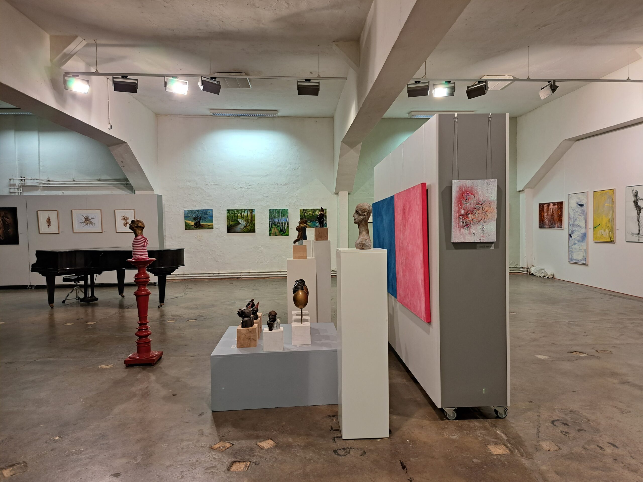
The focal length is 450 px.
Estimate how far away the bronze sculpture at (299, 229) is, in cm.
500.0
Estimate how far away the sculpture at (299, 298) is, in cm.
364.1
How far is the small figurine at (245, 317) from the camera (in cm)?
355.5
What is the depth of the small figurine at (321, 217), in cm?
541.3
